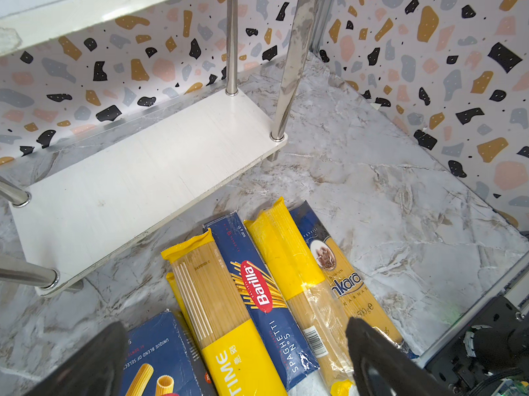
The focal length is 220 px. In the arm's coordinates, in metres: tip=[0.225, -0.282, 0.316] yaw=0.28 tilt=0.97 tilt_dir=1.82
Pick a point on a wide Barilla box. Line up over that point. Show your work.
Wide Barilla box: pixel (293, 359)
Where the gripper would land: (231, 334)
Gap right in the picture: about 0.089 m
Gap up in the picture: about -0.030 m
Picture right, in the arm's axes = (cos(yaw), sin(yaw)) = (cos(0.28), sin(0.28)) = (0.961, 0.276)
Picture up, in the arm's axes = (-sin(yaw), cos(yaw)) = (-0.276, 0.961)
Move = gap right * picture right + gap up * picture up = 0.089 * (0.961, 0.276) + (-0.030) * (-0.276, 0.961) = (0.094, -0.004) m
Goal = tip + move = (0.225, -0.282) + (0.094, -0.004) = (0.319, -0.286) m
Distance to move = sqrt(0.094^2 + (-0.004)^2) = 0.094 m
Lined up to begin with (within 0.02 m)? 0.094 >= 0.02, so no
